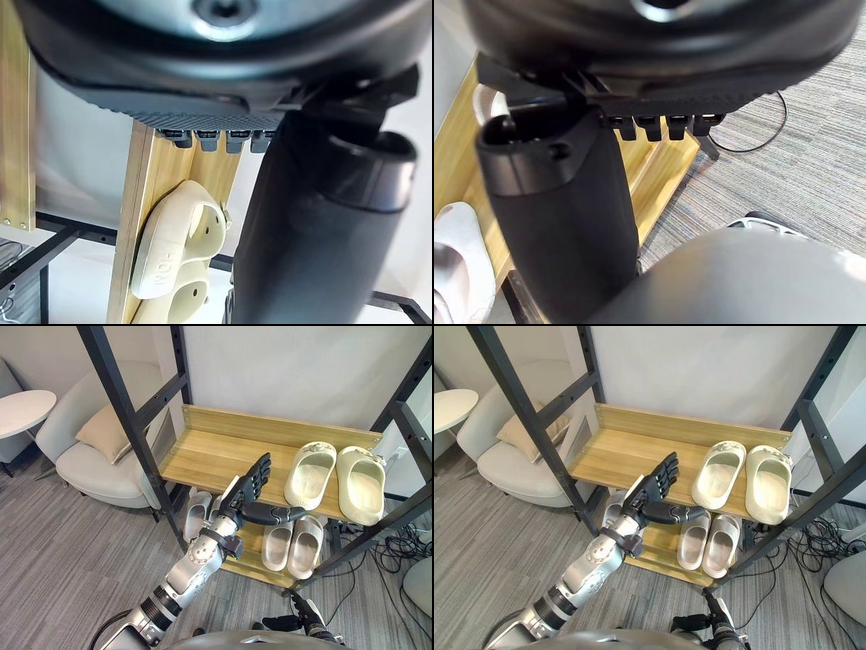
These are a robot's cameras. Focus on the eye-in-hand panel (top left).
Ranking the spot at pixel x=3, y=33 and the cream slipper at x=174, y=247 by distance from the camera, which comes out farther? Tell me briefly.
The spot at pixel x=3, y=33.
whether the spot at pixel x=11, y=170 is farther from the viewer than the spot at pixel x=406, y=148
yes
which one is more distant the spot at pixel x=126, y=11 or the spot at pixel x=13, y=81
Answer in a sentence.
It would be the spot at pixel x=13, y=81.
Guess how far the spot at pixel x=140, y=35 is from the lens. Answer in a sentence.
The spot at pixel x=140, y=35 sits about 5 cm away.
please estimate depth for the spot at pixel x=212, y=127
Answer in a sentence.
The spot at pixel x=212, y=127 sits about 8 cm away.
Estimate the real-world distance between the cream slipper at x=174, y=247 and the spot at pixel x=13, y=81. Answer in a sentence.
They're about 37 cm apart.
